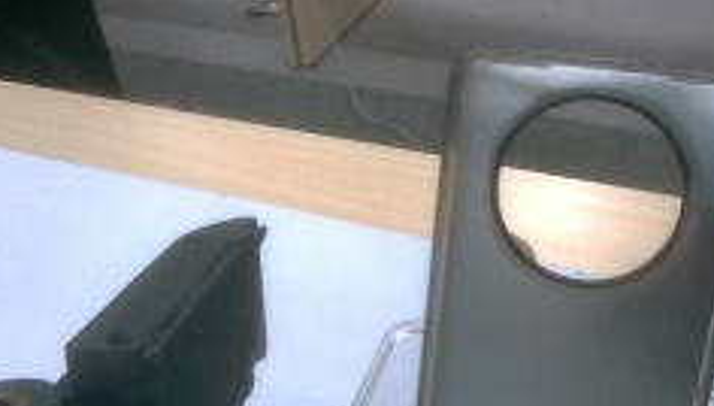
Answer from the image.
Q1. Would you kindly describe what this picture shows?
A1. A dark gripper finger and a grey panel with a large round hole are seen in front of a white surface with a light wood-coloured edge, with a grey floor beyond.

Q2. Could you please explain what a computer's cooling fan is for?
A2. It moves air through the computer to carry heat away from its parts.

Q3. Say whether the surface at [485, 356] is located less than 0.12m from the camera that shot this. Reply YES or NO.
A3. NO.

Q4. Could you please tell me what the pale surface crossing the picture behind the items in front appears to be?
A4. A light wooden table edge

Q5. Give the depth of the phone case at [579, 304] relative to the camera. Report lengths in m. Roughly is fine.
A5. 0.17m.

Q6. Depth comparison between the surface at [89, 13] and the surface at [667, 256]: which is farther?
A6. The surface at [89, 13].

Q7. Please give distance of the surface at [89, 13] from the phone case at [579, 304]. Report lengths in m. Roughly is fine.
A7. 1.43m.

